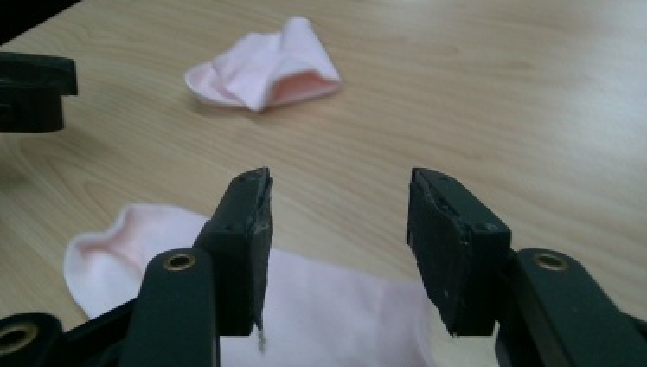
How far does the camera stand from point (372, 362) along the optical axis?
0.506 feet

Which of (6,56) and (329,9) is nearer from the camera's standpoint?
(6,56)

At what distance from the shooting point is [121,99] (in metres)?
0.291

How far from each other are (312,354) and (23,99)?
0.574ft

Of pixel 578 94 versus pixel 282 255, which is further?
pixel 578 94

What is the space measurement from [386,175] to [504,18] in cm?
18.5

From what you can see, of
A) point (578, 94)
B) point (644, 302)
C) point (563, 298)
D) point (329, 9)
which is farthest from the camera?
point (329, 9)

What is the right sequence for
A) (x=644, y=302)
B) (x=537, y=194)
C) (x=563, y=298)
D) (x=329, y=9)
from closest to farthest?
(x=563, y=298) → (x=644, y=302) → (x=537, y=194) → (x=329, y=9)

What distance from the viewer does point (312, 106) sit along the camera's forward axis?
0.258 meters

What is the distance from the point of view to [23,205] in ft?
0.760

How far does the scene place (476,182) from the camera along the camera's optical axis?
20.3cm

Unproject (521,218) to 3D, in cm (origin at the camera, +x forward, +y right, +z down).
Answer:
(18.6, 9.7, 1.7)

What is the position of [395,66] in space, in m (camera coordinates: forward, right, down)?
(0.274, 0.052, -0.085)

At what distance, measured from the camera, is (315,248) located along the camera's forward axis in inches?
7.46

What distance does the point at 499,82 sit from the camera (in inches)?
9.85

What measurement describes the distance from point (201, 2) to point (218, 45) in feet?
0.312

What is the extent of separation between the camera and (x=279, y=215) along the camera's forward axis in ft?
0.670

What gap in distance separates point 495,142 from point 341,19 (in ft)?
0.591

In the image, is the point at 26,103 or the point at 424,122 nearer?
the point at 26,103

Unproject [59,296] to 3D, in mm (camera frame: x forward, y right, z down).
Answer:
(188, -135, 58)

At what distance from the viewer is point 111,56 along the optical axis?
0.336 metres

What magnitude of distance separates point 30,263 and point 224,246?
0.668 feet

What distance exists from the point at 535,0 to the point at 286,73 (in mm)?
220
